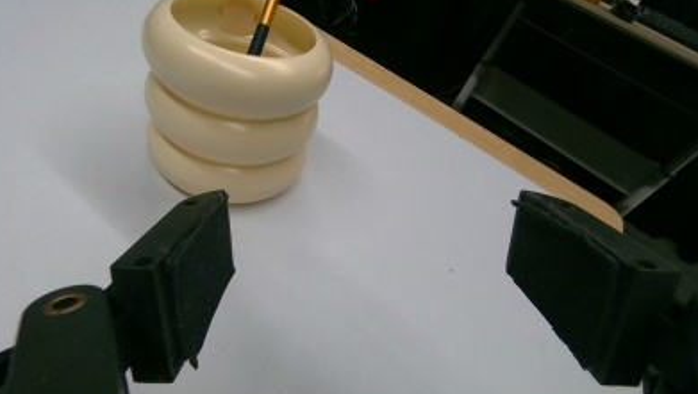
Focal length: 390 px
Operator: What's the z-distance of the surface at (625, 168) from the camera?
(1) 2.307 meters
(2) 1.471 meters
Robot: 2
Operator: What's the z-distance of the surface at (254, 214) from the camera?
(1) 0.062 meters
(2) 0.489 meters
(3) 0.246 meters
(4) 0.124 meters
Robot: 3
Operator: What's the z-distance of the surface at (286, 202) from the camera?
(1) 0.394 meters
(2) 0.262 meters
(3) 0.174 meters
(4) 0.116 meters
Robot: 2
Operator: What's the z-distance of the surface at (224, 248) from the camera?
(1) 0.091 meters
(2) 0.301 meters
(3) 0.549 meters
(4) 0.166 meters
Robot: 1
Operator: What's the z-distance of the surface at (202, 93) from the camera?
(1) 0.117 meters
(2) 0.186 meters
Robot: 2
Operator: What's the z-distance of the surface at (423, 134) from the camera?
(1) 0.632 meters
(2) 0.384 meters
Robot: 2
